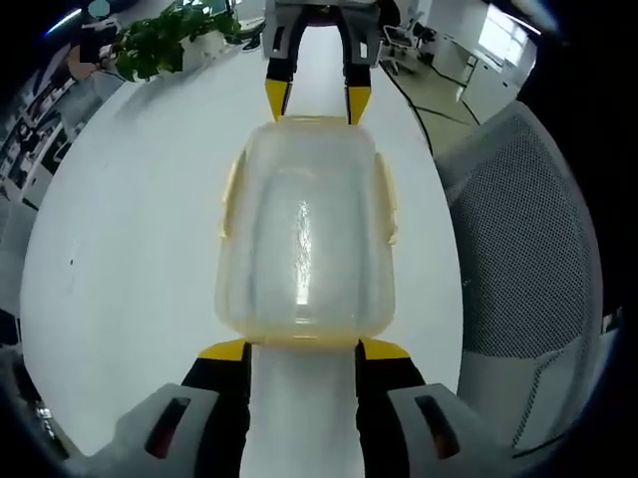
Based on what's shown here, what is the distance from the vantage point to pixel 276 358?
0.544 ft

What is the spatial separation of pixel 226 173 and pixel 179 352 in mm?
211

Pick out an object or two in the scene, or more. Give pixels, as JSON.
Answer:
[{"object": "mesh chair", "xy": [523, 250]}, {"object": "green plant", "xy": [164, 40]}, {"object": "clear plastic food container", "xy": [305, 234]}, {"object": "white table", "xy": [130, 239]}, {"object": "yellow latch", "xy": [383, 204]}]

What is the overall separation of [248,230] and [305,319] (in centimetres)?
10.2

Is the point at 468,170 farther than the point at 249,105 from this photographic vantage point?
No

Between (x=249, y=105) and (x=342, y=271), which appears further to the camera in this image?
(x=249, y=105)

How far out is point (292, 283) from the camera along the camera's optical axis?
17.8 centimetres

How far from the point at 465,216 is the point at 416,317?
0.562 ft

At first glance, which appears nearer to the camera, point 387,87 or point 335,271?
point 335,271

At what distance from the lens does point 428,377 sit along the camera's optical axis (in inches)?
6.18

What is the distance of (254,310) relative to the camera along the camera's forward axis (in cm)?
16.7

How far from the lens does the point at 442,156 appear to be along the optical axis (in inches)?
9.86

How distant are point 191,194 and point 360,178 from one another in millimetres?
201

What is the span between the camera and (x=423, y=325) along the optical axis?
0.18m

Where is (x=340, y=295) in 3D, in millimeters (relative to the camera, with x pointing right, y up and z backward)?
(23, -47, -181)

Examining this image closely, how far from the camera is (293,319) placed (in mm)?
162

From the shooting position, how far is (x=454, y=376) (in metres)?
0.15

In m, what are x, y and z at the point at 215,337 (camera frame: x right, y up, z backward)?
(-0.093, -0.090, -0.170)
